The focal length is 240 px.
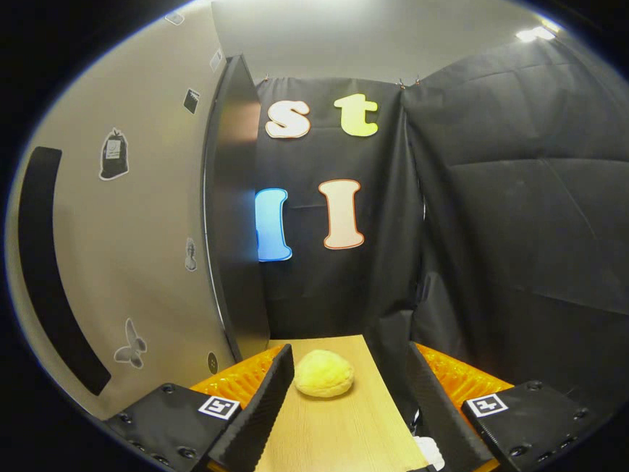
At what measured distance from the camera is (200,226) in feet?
1.107

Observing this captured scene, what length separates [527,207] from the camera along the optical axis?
1.304ft

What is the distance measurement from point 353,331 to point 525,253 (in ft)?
2.530

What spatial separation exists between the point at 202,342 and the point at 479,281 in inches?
28.60

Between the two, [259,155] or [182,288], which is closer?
[182,288]

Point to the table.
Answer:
(341, 447)

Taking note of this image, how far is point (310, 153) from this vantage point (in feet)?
2.962

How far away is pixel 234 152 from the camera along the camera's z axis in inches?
16.39

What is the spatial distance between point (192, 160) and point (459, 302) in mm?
866

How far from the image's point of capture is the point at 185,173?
28.6cm

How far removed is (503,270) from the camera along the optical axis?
46.9 cm

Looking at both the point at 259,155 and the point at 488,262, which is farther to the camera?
the point at 259,155

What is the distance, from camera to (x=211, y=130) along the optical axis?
12.73 inches

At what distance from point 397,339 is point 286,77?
1486 mm

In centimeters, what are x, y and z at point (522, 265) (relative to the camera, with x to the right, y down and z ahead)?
(52.1, 7.5, 40.9)

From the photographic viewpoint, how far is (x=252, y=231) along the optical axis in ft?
1.842

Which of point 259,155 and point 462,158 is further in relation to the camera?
point 259,155

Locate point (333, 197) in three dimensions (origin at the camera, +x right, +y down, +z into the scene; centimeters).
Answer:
(7.2, -17.5, 91.2)
